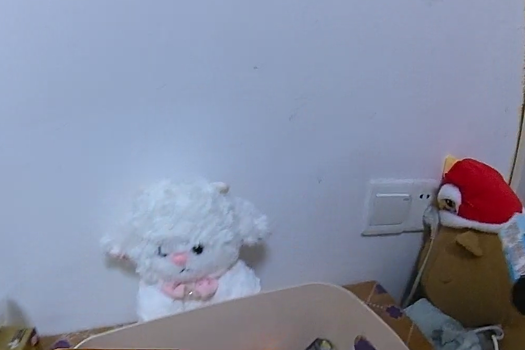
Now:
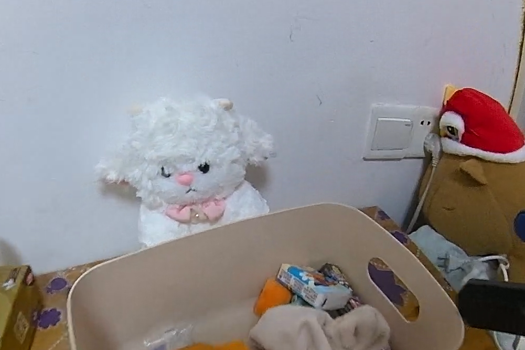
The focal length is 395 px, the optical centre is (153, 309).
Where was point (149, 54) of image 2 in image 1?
[155, 135]
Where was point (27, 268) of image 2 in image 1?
[32, 330]
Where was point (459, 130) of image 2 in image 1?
[456, 202]
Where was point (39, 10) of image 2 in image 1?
[53, 87]
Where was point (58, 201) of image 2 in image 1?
[66, 269]
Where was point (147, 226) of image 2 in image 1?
[144, 301]
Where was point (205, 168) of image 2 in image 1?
[199, 249]
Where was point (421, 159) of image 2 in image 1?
[421, 232]
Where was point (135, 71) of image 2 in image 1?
[141, 151]
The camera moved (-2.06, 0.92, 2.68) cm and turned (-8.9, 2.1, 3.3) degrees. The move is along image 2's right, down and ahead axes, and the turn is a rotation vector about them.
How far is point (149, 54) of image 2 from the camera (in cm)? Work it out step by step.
Same point in image 1: (155, 135)
Lens distortion: too large to triangulate
Depth ≈ 33.1 cm
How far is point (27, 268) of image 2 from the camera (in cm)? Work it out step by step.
Same point in image 1: (32, 330)
Lens distortion: too large to triangulate
Depth ≈ 42.1 cm
